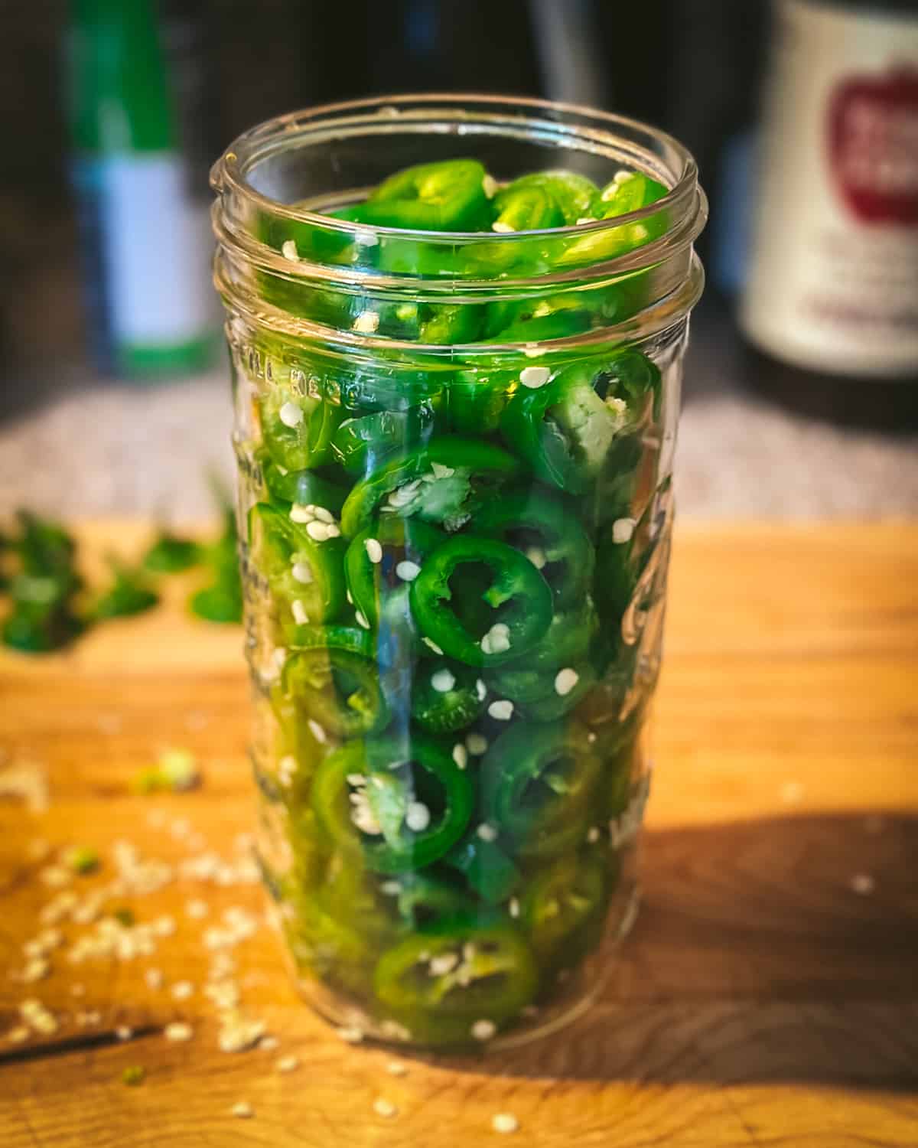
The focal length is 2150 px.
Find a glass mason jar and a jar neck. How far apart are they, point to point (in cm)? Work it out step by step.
Glass mason jar: at (454, 557), depth: about 37.1 cm
Jar neck: at (438, 261), depth: about 36.5 cm
Offset in the image plane: about 5.0 cm
Depth offset = 37.1 - 36.5 = 0.6 cm
Distance = sqrt(offset in the image plane^2 + depth offset^2) = sqrt(5.0^2 + 0.6^2) = 5.0 cm
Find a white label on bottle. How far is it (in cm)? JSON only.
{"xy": [155, 252], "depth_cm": 75.4}
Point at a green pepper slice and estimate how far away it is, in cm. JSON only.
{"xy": [431, 484], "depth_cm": 36.9}
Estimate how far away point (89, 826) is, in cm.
48.7
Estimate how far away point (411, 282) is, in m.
0.360
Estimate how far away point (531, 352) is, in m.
0.365
